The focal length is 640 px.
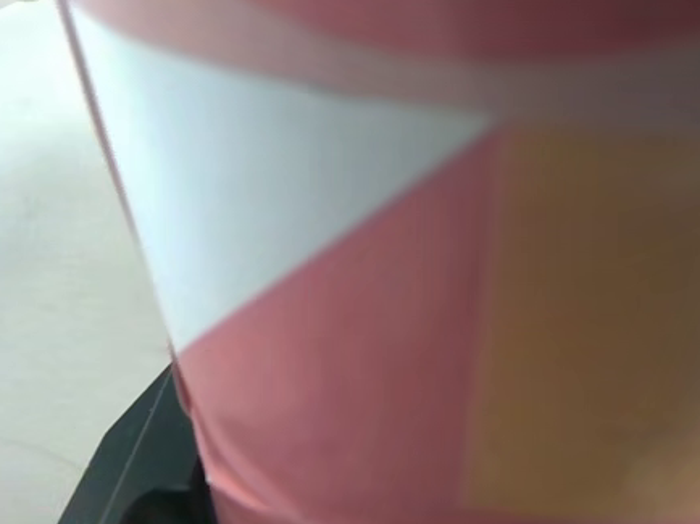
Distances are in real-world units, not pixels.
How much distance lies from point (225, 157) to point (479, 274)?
2.1cm

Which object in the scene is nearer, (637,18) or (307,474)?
(637,18)

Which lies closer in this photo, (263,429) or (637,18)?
(637,18)

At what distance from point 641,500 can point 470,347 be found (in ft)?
0.070

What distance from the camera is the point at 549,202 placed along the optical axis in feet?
0.132

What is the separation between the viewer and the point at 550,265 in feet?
0.136

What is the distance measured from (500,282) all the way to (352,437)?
20mm

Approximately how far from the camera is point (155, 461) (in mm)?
67

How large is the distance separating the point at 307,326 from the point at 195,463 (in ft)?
0.081

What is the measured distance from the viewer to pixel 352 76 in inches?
1.63

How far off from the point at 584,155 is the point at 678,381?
0.019 m

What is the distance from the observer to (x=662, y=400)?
0.045m

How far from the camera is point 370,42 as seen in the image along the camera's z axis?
0.040 metres

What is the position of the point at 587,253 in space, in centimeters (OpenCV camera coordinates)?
(1.6, -0.1, 4.0)

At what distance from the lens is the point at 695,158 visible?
0.126 ft

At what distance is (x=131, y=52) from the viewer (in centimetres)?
5.1

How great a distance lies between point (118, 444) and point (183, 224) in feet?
0.093

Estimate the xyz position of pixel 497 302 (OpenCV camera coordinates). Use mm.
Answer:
(10, 3, 44)

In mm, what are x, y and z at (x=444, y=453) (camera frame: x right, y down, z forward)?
(8, 15, 50)

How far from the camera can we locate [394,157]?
0.143 ft
